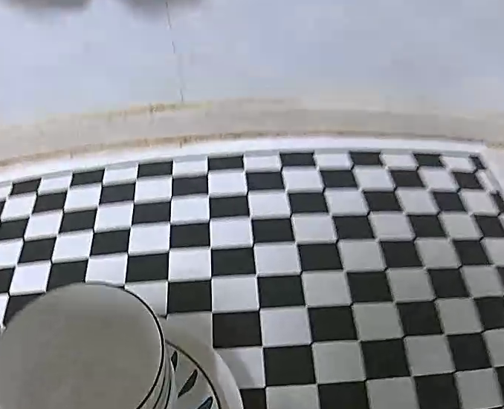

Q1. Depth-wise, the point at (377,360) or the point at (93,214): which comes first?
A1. The point at (377,360)

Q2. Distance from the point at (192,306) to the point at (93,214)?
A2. 17.3 cm

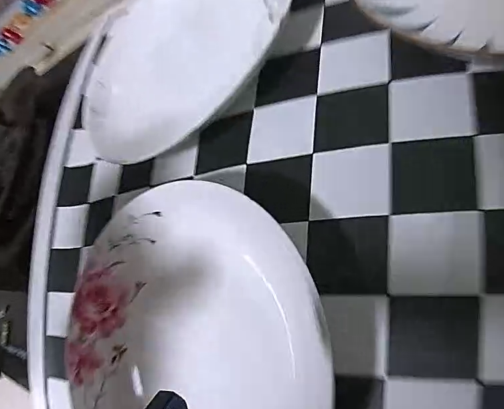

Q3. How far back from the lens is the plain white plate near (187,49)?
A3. 31.8 cm

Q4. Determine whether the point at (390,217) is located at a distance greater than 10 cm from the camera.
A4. Yes

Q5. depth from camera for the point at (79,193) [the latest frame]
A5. 34.1 cm

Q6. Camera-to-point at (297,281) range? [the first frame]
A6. 42.3 cm

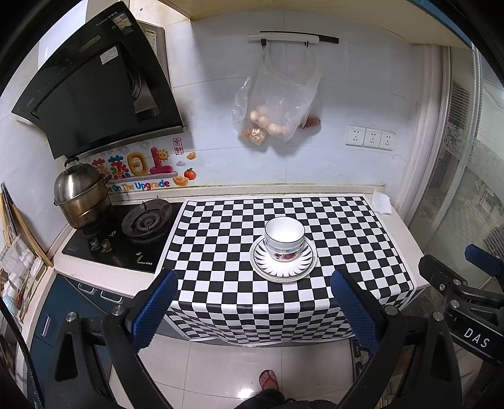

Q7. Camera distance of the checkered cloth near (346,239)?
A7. 64.0 cm

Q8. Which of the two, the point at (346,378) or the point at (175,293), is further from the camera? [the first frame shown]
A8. The point at (175,293)

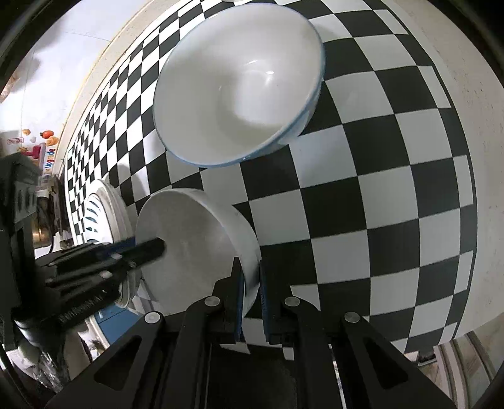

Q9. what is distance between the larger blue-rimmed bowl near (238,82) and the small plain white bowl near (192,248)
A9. 15.0 cm

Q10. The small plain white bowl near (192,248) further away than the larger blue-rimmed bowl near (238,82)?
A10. Yes

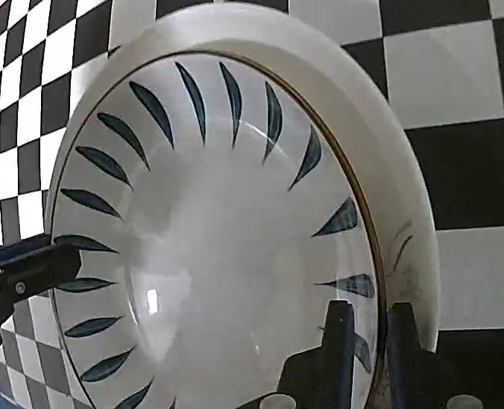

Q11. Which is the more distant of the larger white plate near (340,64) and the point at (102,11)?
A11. The point at (102,11)

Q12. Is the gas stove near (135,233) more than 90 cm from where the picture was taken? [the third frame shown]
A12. No

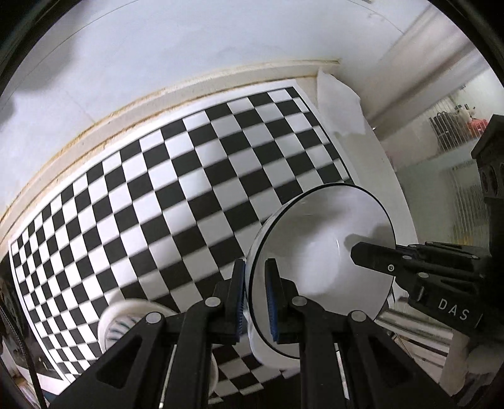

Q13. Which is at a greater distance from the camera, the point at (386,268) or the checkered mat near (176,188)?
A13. The checkered mat near (176,188)

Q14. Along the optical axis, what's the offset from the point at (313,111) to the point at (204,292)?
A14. -7.4 cm

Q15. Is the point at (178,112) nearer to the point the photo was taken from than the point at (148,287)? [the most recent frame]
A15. No

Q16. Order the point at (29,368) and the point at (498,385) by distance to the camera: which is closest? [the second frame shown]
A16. The point at (498,385)

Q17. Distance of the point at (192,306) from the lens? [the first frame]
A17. 40.4 cm

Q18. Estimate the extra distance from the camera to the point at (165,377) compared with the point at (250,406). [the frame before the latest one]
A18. 12.6 cm

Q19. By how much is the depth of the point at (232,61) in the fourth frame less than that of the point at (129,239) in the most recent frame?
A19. 13.6 cm

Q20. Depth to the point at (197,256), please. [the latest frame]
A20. 27.0 cm

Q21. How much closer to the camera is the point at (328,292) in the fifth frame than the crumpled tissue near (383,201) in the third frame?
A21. 59.0 cm

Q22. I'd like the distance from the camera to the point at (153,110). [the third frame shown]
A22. 57.1 cm

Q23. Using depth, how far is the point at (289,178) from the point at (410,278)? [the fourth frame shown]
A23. 12.8 cm

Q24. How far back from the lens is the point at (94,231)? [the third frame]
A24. 67.3 cm

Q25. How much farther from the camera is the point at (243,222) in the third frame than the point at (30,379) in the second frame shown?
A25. 42.0 cm

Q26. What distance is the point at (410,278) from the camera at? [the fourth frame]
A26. 10.6 cm

